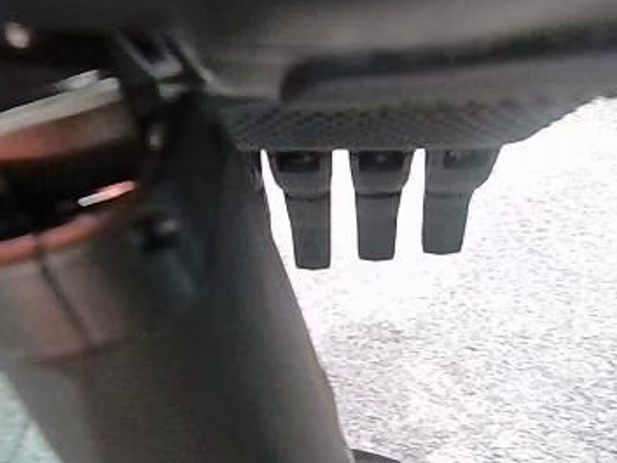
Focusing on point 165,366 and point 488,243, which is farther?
point 488,243

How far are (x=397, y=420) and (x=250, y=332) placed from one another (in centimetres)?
55.4

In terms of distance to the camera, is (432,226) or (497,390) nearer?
(432,226)

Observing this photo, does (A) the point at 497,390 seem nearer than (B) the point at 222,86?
No

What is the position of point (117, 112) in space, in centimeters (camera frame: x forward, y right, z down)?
(6.0, -2.1, -1.3)

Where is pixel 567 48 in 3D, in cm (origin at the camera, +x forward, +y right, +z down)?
(5.2, 2.5, -1.7)

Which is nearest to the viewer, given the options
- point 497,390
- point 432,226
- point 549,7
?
point 549,7

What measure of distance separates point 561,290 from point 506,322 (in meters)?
0.074

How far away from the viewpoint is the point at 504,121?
0.241 feet

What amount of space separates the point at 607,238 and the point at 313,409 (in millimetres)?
633

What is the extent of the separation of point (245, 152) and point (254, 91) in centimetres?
1.6

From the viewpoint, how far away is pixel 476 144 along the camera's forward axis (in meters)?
0.081

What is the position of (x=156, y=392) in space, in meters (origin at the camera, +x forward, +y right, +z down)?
(0.062, -0.018, 0.019)

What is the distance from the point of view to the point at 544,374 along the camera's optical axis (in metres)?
0.567

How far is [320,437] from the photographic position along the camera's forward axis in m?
0.082

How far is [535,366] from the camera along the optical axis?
57.2 cm

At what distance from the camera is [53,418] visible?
6.4 cm

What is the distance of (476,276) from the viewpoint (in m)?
0.614

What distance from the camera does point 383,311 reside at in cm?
61.5

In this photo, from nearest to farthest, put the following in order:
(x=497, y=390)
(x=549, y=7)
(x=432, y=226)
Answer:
(x=549, y=7)
(x=432, y=226)
(x=497, y=390)

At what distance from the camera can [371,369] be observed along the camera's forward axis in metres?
0.595

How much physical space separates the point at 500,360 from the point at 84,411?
0.585m

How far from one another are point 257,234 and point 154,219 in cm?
1.7
